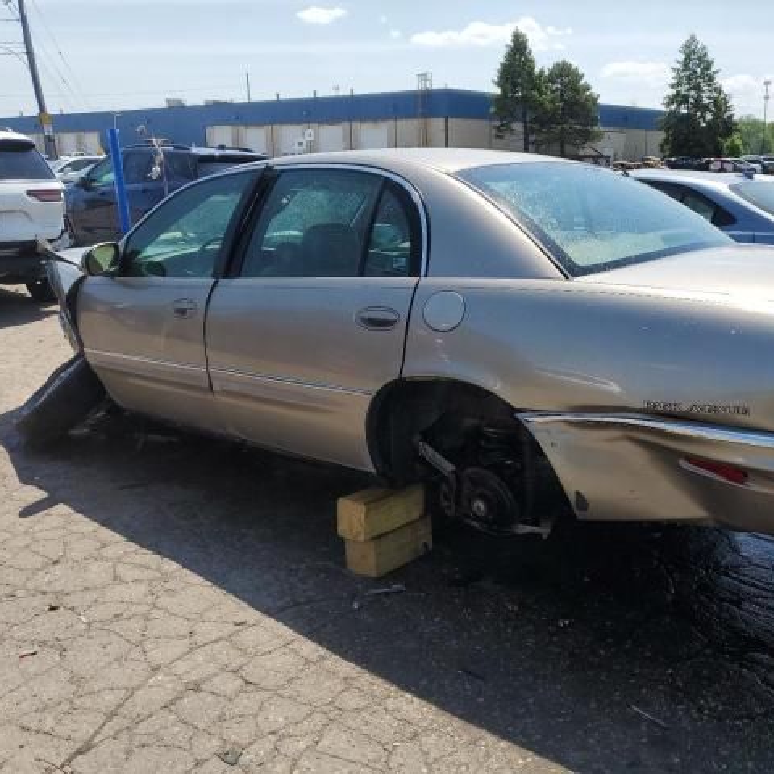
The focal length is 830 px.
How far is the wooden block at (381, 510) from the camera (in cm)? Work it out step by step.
Opposite edges: (336, 523), (425, 498)
True size ~ 37.8 cm
Size in pixels = sqrt((425 - 336)**2 + (523 - 498)**2) = 92 px
Depth = focal length * true size / size in pixels = 830 * 37.8 / 92 = 341.0 cm
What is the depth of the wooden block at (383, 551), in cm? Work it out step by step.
Opposite edges: (345, 564), (432, 538)
True size ~ 37.9 cm
Size in pixels = sqrt((432 - 345)**2 + (564 - 538)**2) = 91 px
Depth = focal length * true size / size in pixels = 830 * 37.9 / 91 = 345.7 cm
